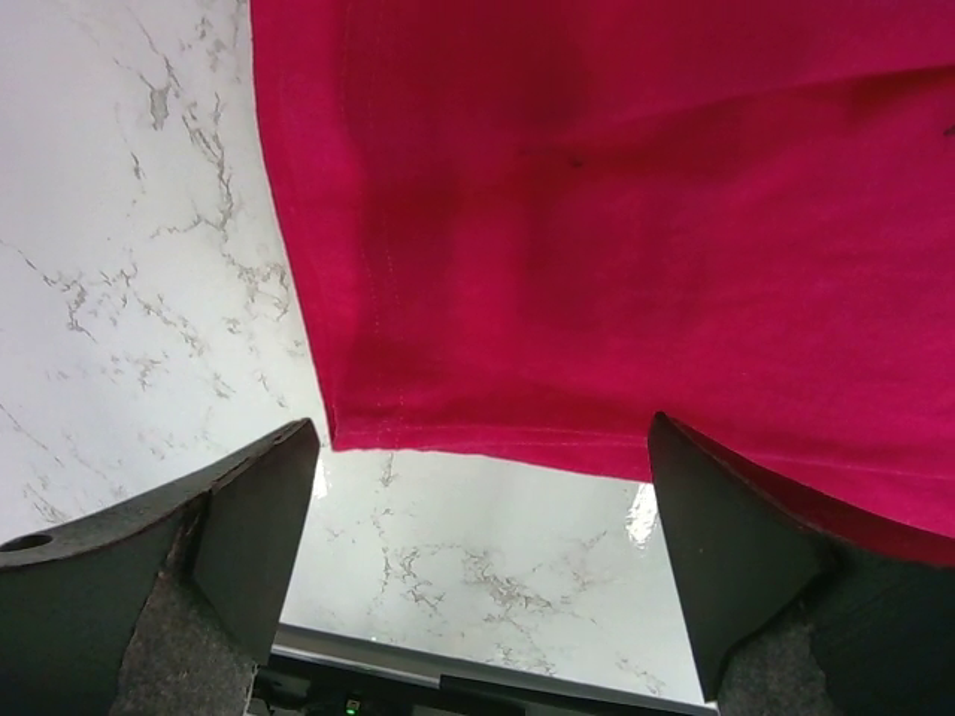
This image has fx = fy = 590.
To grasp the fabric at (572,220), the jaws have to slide right.
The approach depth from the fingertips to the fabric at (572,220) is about 4 centimeters.
